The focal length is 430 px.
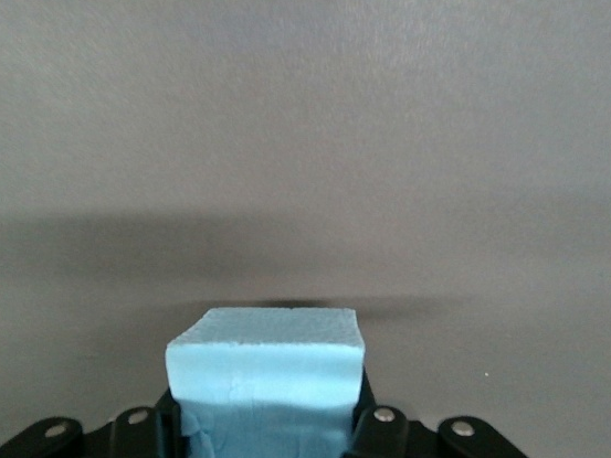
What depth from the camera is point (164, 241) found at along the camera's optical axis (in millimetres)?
194

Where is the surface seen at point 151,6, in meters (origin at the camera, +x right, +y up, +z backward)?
(-0.063, 0.091, -0.173)

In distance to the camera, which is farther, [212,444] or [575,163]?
[575,163]

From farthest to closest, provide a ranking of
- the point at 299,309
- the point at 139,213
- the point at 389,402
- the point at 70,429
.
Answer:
1. the point at 389,402
2. the point at 139,213
3. the point at 299,309
4. the point at 70,429

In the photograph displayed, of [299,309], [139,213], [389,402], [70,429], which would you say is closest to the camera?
[70,429]

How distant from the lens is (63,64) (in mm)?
176

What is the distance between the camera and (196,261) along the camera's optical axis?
0.20m

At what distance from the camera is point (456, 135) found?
0.19 meters

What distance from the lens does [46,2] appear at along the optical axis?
6.71 inches

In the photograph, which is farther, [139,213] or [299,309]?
[139,213]

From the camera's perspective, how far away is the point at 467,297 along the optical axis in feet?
0.69

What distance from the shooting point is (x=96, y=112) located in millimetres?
180

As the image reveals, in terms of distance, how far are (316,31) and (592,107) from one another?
0.13m

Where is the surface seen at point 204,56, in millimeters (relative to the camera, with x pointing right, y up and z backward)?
(-42, 72, -178)

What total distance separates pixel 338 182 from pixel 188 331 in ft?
0.32

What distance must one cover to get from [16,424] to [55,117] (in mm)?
156

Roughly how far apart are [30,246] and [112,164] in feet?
0.18

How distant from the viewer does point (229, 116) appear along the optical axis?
0.18 metres

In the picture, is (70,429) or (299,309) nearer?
(70,429)

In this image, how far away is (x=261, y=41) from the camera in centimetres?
17.8

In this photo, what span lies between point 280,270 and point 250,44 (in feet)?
0.33

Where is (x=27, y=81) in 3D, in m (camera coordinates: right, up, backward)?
(-0.117, 0.062, -0.176)

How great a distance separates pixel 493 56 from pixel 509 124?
0.03 m
